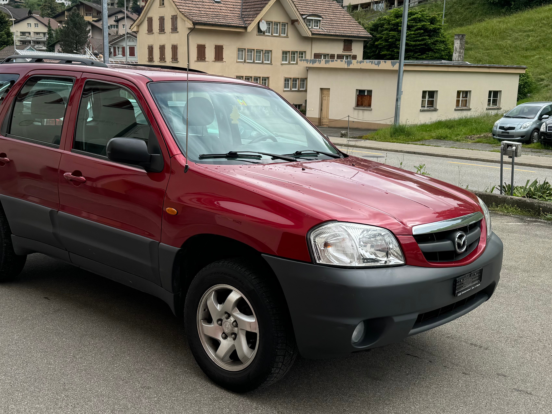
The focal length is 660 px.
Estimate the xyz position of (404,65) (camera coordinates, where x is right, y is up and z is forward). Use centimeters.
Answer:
(642, 713, 3344)

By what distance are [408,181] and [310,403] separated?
62.3 inches

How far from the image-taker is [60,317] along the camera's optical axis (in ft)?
16.1

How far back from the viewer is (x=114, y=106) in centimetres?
454

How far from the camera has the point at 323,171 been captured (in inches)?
165

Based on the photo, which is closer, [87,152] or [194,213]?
[194,213]

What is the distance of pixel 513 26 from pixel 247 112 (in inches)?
2277

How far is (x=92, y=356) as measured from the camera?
13.9ft

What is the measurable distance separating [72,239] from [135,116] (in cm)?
103

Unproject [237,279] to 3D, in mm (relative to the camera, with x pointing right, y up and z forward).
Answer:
(-209, -390, 3569)

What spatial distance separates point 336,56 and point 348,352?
54463mm

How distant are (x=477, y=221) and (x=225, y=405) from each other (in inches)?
74.0

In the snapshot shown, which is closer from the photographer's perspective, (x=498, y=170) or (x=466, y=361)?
(x=466, y=361)

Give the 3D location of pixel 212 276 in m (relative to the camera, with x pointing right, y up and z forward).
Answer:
(-0.36, -0.39, 3.71)

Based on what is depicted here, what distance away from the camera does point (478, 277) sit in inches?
155

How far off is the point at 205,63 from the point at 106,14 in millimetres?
31273

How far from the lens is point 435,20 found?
4997 cm

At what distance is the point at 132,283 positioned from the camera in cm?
436

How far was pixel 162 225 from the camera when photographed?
159 inches

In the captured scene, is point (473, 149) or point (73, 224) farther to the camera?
point (473, 149)

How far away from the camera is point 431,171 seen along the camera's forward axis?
1557 cm

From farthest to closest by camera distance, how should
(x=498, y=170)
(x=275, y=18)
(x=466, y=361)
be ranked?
(x=275, y=18)
(x=498, y=170)
(x=466, y=361)

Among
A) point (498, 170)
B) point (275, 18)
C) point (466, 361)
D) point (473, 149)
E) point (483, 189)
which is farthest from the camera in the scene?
point (275, 18)
